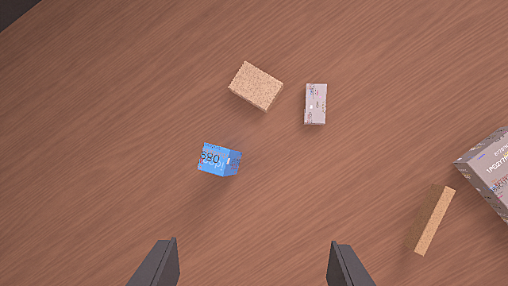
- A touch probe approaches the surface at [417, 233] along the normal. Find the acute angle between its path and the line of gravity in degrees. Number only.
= 90
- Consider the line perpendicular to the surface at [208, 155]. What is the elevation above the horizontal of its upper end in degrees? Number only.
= 90
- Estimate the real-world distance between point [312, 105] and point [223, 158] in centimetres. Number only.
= 15.3
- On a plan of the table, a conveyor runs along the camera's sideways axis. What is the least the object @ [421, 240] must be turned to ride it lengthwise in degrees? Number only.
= 63
